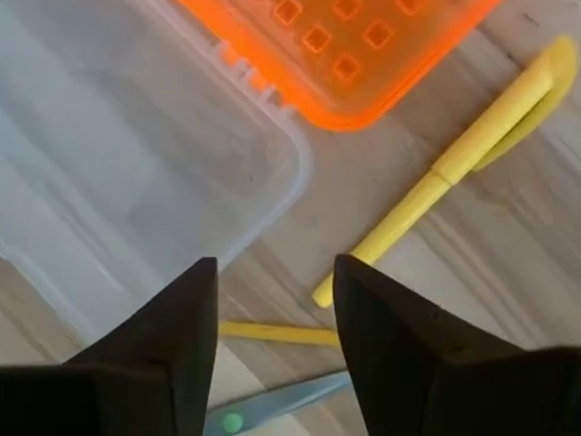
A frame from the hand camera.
<question>which direction should the robot hand go, and how much, to face the yellow marker near (519, 111) straight on
Use inches.</question>
<answer>right 3.8, up 1.2</answer>
<question>How much up or down, in gripper terms, separates the jaws' aim from the orange lid, in inches?</question>
<answer>up 2.4</answer>
<question>My fingers vs the orange lid: how far apart, left to right, in inches?</question>
<answer>right 1.3</answer>
<question>Please estimate how far the yellow marker near (519, 111) lies ahead of the gripper tips along its pointing axis. Use inches. Digits only.</question>
<answer>2.6</answer>
